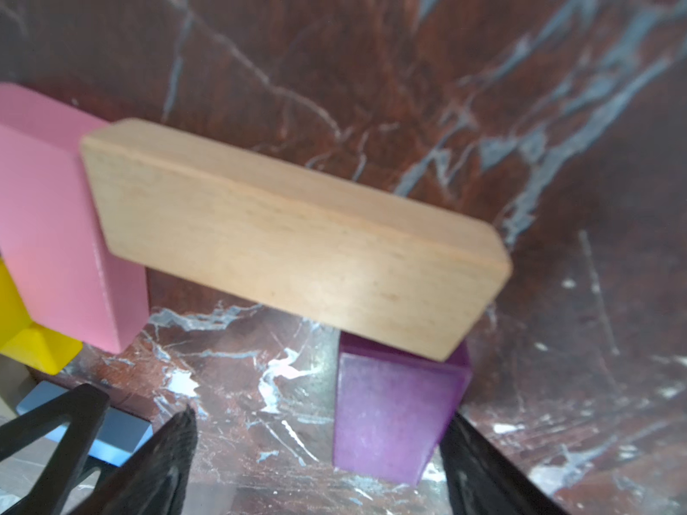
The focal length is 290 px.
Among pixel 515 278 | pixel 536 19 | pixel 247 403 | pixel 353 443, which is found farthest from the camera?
pixel 247 403

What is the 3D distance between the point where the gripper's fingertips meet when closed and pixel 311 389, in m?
0.01

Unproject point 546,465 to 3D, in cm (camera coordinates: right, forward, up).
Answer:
(6.8, 10.5, -6.6)

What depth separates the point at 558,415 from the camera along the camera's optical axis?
9.0 centimetres

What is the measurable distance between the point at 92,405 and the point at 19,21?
0.14m

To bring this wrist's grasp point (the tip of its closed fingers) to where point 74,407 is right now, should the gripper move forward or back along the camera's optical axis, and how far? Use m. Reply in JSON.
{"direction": "forward", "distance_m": 0.021}

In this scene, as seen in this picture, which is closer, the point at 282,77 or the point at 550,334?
the point at 282,77

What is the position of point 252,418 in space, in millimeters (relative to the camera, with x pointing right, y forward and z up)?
(-40, 121, -64)

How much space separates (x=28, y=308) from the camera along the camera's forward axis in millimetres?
75

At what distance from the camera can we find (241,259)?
55mm

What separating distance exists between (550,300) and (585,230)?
0.02 meters

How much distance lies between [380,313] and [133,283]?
69 mm

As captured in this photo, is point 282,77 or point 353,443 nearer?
point 282,77

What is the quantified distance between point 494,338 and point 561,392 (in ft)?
0.09

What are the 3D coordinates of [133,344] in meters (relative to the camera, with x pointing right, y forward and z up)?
(-0.081, 0.104, -0.031)

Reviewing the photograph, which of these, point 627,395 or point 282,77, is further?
point 627,395

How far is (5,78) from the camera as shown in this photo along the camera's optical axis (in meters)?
0.06

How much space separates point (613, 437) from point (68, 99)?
162 mm

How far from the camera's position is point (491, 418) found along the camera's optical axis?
9.5cm

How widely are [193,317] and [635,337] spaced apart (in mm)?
115

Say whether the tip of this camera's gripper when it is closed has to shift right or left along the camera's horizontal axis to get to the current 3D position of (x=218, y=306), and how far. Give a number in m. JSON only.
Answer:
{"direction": "left", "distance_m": 0.030}

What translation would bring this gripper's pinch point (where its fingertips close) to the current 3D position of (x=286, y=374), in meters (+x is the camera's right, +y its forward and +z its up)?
(-0.011, 0.004, 0.013)

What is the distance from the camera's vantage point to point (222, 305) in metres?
0.09

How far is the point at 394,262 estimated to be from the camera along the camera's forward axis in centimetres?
5.1

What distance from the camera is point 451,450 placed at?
0.300 ft

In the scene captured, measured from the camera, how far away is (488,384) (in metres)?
0.09

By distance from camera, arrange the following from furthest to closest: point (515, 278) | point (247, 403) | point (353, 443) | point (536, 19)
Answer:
1. point (247, 403)
2. point (353, 443)
3. point (515, 278)
4. point (536, 19)
